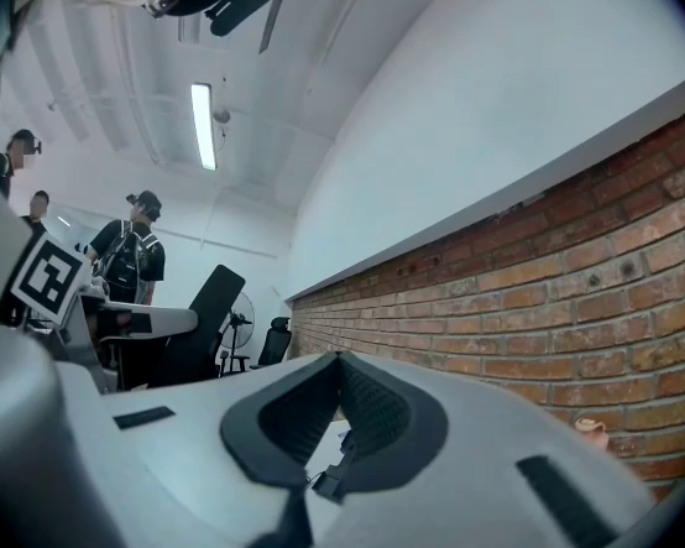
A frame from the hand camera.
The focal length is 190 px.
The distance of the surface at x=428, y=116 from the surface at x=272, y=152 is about 223.8 cm.
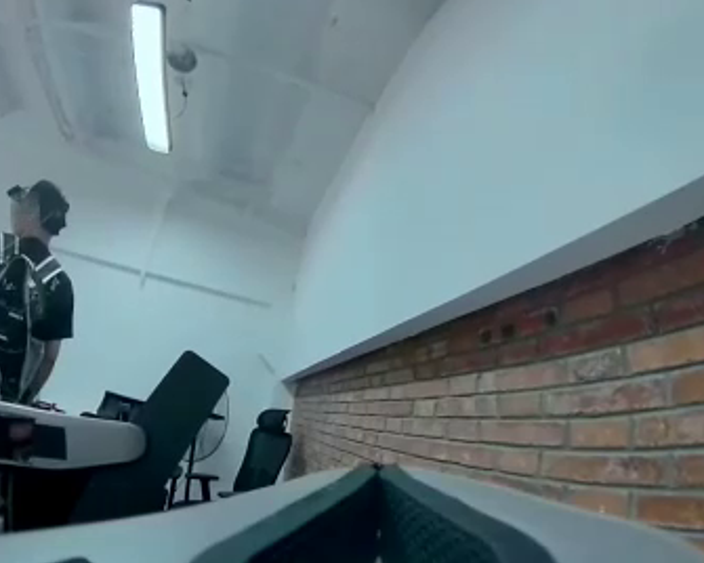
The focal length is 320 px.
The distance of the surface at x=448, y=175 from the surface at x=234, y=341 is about 250.4 cm.
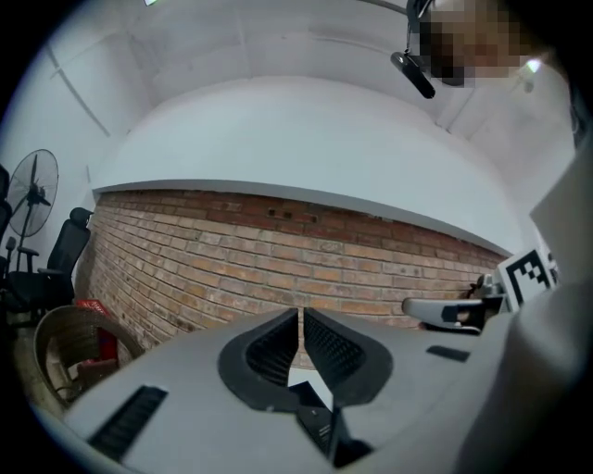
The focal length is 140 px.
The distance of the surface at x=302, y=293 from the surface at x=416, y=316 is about 41.1 cm.
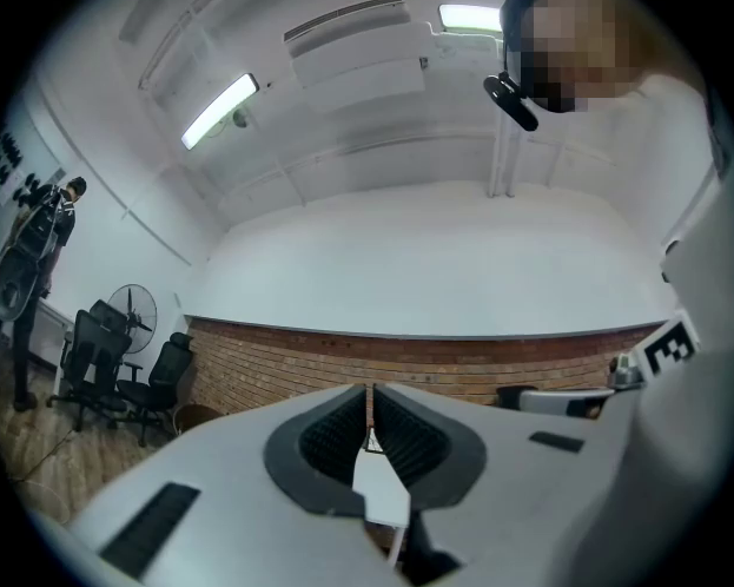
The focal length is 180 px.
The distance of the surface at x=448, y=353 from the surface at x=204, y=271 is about 324.3 cm.
